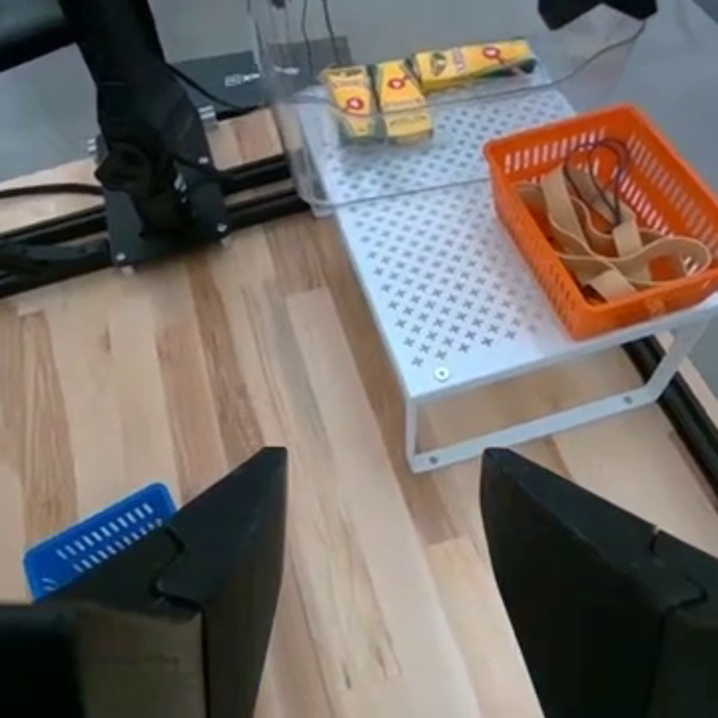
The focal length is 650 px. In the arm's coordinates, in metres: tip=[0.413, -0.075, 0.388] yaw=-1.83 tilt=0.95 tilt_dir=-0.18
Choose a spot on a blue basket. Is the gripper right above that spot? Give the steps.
Blue basket: at (108, 531)
Spot straight below the gripper: (401, 716)
Error right in the picture ≈ -0.212 m
Error up in the picture ≈ 0.119 m
Picture right, in the arm's axes = (cos(yaw), sin(yaw)) = (cos(-1.83), sin(-1.83)) = (-0.256, -0.967)
Picture up, in the arm's axes = (-sin(yaw), cos(yaw)) = (0.967, -0.256)
Move = error right · picture right + error up · picture up = -0.212 · (-0.256, -0.967) + 0.119 · (0.967, -0.256) = (0.169, 0.175) m
Goal = tip + move = (0.413, -0.075) + (0.169, 0.175) = (0.582, 0.100) m
Length of the move = √(0.169² + 0.175²) = 0.243 m
Lined up (within 0.02 m)? 0.243 ≥ 0.02, so no
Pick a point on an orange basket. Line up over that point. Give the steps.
Orange basket: at (679, 208)
Spot straight below the gripper: (401, 716)
Error right in the picture ≈ 0.198 m
Error up in the picture ≈ 0.277 m
Picture right, in the arm's axes = (cos(yaw), sin(yaw)) = (cos(-1.83), sin(-1.83)) = (-0.256, -0.967)
Picture up, in the arm's axes = (-sin(yaw), cos(yaw)) = (0.967, -0.256)
Move = error right · picture right + error up · picture up = 0.198 · (-0.256, -0.967) + 0.277 · (0.967, -0.256) = (0.217, -0.262) m
Goal = tip + move = (0.413, -0.075) + (0.217, -0.262) = (0.630, -0.337) m
Length of the move = √(0.217² + (-0.262)²) = 0.340 m
Lined up to begin with (within 0.02 m)? 0.340 ≥ 0.02, so no
